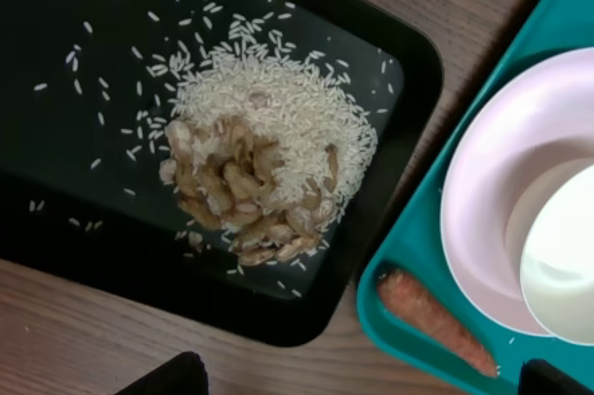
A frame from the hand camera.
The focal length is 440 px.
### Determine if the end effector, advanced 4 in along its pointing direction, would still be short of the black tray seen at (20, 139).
yes

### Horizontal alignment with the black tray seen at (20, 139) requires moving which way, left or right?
left

